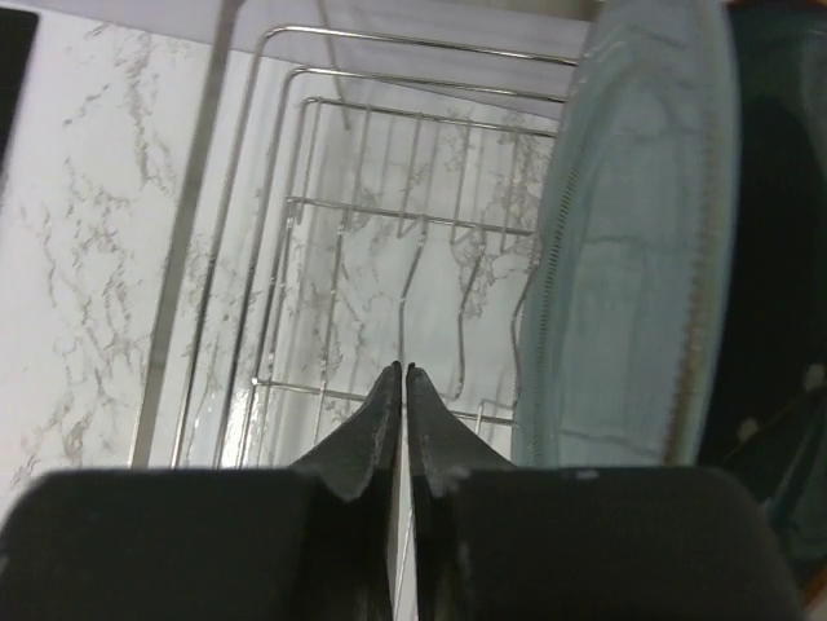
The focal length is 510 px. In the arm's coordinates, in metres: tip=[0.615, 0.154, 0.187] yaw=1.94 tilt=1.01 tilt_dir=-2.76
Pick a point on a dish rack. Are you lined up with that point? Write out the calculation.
Dish rack: at (397, 197)
Going straight down, the gripper lands at: (411, 384)
Offset right in the image ≈ -0.008 m
Offset up in the image ≈ 0.117 m
Image right, in the arm's axes = (cos(yaw), sin(yaw)) = (cos(1.94), sin(1.94)) = (-0.361, 0.933)
Image up, in the arm's axes = (-sin(yaw), cos(yaw)) = (-0.933, -0.361)
Move = offset right * image right + offset up * image up = -0.008 * (-0.361, 0.933) + 0.117 * (-0.933, -0.361) = (-0.106, -0.050) m
New position = tip + move = (0.615, 0.154) + (-0.106, -0.050) = (0.509, 0.104) m
Distance to move = sqrt((-0.106)^2 + (-0.050)^2) = 0.117 m
Lined up (within 0.02 m)? 0.117 >= 0.02, so no
